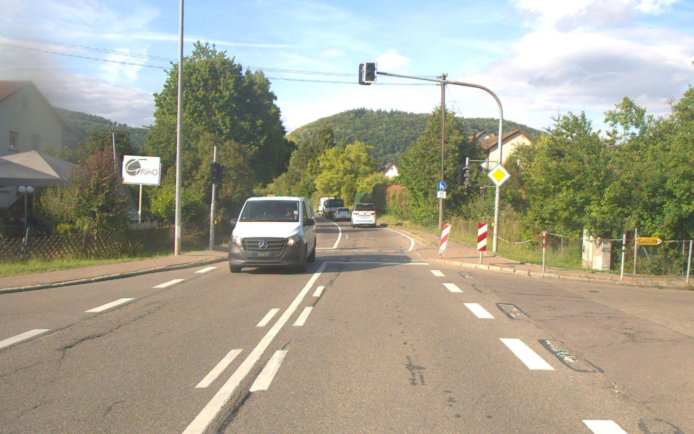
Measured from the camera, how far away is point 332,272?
15.9 metres

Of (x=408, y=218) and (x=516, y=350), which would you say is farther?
(x=408, y=218)

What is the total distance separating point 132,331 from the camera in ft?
27.7

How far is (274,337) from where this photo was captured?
7.83 metres

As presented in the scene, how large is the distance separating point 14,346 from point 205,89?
56.1 meters

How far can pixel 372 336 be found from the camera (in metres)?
7.82

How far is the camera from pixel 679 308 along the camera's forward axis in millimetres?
11307

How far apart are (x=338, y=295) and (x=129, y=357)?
532cm

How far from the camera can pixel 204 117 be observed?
6061cm

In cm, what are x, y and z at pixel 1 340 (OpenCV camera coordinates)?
(-425, 145, 798)

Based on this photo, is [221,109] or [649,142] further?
[221,109]

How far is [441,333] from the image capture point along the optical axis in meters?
8.03

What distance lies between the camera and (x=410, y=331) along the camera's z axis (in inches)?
318

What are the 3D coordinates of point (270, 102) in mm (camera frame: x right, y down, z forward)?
(-7532, -10812, 63393)

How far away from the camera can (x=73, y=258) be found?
19.1 m

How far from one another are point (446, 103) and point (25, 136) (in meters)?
29.6

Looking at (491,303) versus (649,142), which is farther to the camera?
(649,142)

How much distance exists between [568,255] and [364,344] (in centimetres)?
1697

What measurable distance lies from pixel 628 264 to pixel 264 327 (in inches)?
541

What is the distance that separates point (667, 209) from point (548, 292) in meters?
7.54

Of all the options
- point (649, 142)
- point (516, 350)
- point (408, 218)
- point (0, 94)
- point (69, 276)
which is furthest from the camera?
point (408, 218)

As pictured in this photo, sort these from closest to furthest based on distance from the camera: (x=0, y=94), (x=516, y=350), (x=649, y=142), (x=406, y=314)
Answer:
(x=516, y=350) → (x=406, y=314) → (x=649, y=142) → (x=0, y=94)

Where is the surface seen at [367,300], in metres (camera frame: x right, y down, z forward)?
(0.36, 1.36, 10.86)
